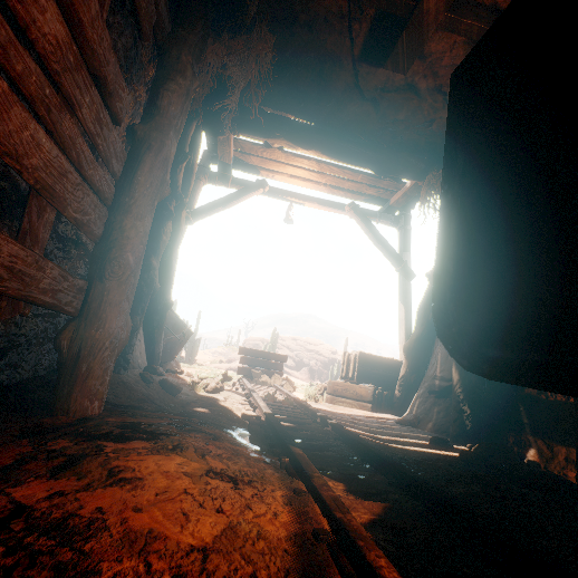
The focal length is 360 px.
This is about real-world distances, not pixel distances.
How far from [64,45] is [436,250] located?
77.2 inches

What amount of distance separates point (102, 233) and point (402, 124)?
4391 millimetres

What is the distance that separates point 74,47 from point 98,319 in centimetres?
159

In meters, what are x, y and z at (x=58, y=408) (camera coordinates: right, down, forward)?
(-1.48, 0.77, 2.31)

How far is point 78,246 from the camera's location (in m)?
3.49

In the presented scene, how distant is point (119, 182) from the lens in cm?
266

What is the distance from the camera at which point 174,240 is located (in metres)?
5.74

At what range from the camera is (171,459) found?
1.69 meters

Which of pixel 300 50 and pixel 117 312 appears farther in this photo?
pixel 300 50

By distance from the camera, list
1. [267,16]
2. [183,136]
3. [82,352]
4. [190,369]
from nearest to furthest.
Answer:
[82,352] < [267,16] < [183,136] < [190,369]

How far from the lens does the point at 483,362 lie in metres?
0.75

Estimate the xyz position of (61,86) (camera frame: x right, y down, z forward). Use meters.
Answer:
(-1.12, -1.00, 1.74)

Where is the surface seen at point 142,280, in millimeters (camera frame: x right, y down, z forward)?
(-1802, -109, 4381)

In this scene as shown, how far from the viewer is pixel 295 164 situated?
23.4ft

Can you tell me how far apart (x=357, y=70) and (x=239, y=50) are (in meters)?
1.56

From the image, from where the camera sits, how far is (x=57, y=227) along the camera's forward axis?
3112mm

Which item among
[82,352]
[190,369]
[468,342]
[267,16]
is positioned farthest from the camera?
[190,369]

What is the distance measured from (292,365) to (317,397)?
95.1ft

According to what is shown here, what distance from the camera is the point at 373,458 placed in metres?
2.76

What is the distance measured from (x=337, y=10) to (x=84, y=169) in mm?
3253

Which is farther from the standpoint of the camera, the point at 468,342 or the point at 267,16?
the point at 267,16

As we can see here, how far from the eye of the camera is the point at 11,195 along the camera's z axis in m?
2.49

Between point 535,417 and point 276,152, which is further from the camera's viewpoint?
point 276,152
